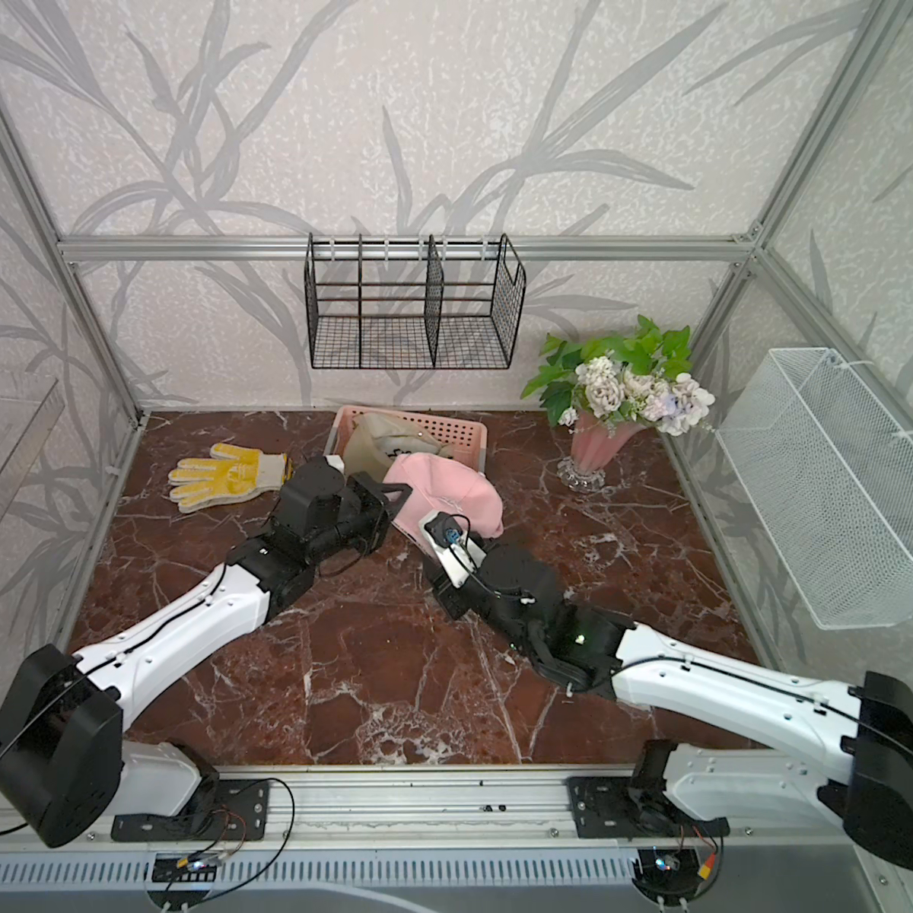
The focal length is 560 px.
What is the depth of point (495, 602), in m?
0.579
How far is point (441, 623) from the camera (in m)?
0.931
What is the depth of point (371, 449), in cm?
104.0
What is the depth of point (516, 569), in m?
0.566
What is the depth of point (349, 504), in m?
0.699
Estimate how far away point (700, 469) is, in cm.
116.8
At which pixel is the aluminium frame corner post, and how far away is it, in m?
(719, 316), 1.057 m
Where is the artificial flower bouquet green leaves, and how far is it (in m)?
(606, 380), 0.855 m
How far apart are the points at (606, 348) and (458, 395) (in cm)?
41.6
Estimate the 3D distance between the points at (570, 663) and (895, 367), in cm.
61.3
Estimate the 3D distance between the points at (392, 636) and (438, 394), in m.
0.565
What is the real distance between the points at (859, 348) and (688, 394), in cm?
22.0
